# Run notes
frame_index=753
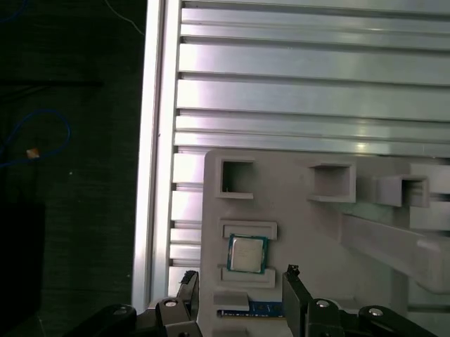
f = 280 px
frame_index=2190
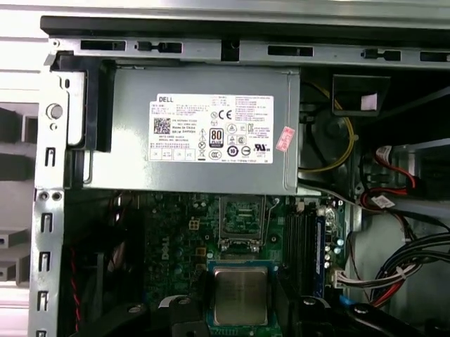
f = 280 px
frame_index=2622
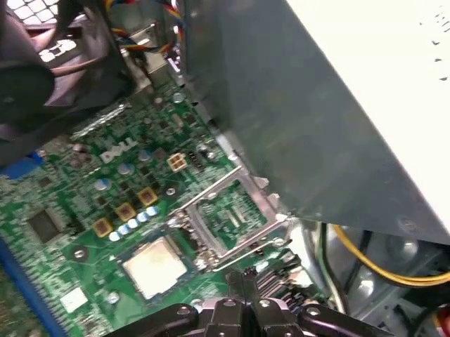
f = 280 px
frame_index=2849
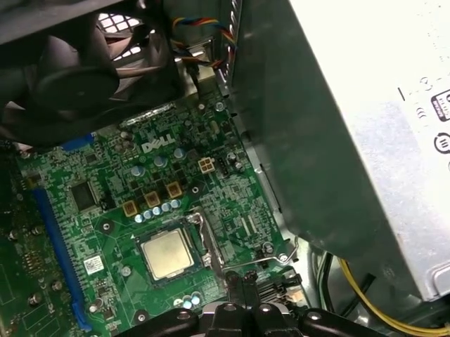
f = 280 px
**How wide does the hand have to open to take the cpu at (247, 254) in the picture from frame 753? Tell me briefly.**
roughly 38 millimeters

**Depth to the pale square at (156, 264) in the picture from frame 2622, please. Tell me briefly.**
Roughly 192 millimeters from the viewpoint.

